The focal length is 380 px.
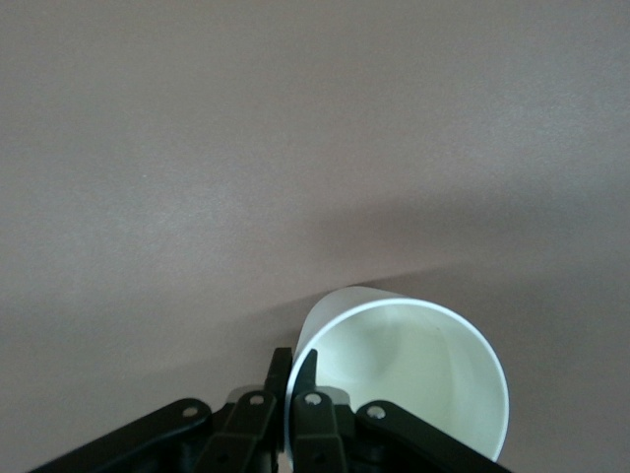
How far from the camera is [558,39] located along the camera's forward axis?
0.201 meters

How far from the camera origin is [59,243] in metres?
0.211

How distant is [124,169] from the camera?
0.209 m

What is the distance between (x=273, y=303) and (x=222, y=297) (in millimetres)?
28

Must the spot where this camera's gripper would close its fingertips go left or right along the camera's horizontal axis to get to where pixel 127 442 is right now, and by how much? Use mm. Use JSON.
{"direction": "left", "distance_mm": 38}

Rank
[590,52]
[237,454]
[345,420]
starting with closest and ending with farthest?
[237,454] → [345,420] → [590,52]

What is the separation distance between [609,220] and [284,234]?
176 millimetres

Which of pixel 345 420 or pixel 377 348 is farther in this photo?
pixel 377 348

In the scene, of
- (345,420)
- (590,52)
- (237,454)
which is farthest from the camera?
(590,52)

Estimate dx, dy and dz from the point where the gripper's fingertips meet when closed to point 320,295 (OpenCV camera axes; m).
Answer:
(0.012, -0.033, 0.045)

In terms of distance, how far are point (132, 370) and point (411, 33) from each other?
0.241 metres

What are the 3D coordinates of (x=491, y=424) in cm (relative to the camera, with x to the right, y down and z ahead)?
(6.5, 6.9, 14.2)

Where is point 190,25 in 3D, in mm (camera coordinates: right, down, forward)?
(-69, -116, 204)

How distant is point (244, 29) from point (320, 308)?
0.503 feet

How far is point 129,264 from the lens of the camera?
0.693ft

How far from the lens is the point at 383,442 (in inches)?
4.03

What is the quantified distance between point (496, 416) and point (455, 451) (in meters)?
0.059

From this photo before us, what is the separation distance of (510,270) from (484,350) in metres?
0.080

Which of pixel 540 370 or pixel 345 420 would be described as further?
pixel 540 370

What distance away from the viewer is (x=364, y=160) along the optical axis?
0.675ft

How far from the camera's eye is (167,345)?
0.213 m

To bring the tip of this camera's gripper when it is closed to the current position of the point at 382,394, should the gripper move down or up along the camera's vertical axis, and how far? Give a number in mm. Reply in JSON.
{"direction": "down", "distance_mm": 20}

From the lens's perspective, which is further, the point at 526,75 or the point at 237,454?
the point at 526,75

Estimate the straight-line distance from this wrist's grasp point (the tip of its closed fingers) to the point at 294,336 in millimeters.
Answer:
48

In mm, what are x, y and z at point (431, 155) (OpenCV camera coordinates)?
(61, -46, 205)

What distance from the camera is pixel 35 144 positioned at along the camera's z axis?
209 mm

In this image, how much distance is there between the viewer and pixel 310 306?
210 mm
